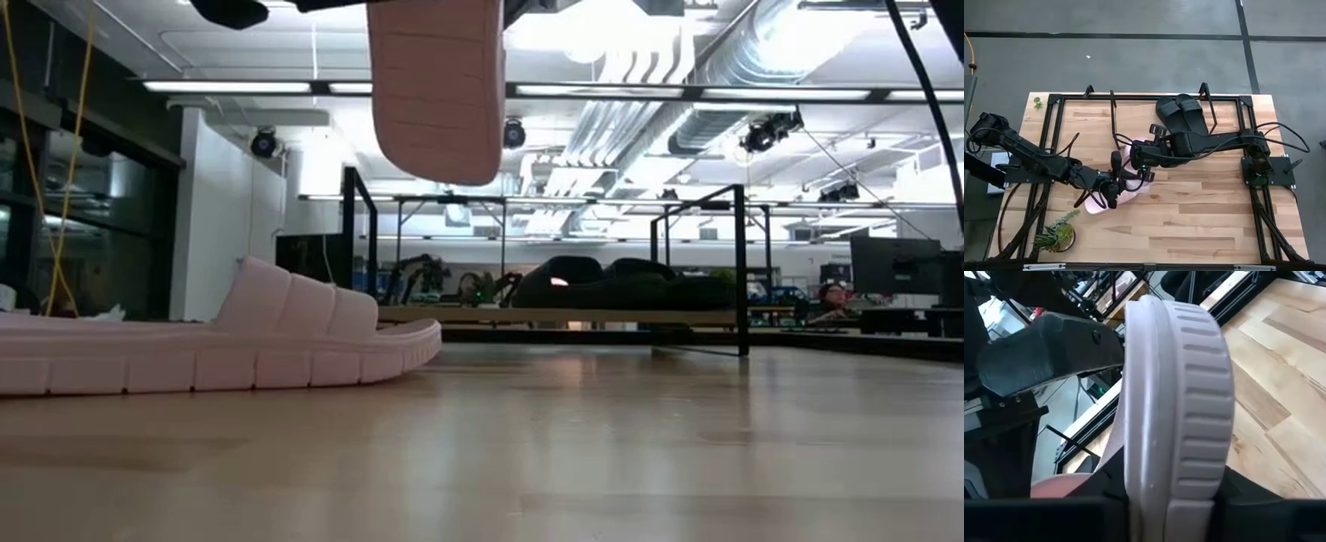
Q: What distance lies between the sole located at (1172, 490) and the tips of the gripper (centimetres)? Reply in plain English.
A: The gap from the gripper tips to the sole located at (1172, 490) is around 4.7 centimetres.
